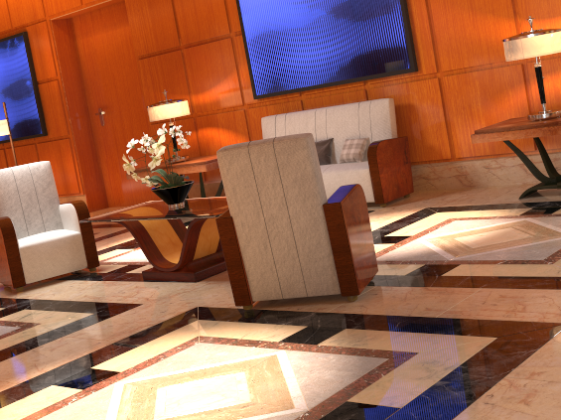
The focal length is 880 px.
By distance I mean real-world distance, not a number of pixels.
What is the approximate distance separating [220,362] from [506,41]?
385 cm

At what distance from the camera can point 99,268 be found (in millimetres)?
7345

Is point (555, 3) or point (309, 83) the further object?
point (309, 83)

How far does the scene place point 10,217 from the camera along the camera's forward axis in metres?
7.23

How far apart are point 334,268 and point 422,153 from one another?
377cm

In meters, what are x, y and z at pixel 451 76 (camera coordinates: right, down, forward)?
(1.54, -1.20, 8.01)

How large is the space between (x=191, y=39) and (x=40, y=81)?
9.90ft

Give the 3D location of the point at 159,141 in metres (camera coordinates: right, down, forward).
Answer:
(-0.88, -0.50, 6.36)

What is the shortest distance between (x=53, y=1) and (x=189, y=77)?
2591 millimetres

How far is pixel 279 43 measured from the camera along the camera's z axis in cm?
906

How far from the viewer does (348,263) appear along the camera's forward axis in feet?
15.8

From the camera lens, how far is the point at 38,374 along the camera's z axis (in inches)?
178

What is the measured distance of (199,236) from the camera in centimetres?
620

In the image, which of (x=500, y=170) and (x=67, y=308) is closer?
(x=67, y=308)

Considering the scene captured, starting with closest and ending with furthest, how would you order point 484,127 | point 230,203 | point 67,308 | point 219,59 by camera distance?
point 230,203, point 67,308, point 484,127, point 219,59

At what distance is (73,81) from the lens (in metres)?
11.7

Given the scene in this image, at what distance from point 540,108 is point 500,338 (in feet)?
13.5

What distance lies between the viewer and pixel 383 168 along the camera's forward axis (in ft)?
25.8

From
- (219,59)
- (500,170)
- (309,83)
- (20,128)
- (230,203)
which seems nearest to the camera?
(230,203)

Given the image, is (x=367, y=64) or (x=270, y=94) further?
(x=270, y=94)

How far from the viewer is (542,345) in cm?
372

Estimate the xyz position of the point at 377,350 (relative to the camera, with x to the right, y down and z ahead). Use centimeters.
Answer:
(43, 62, 401)

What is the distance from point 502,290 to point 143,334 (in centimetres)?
196
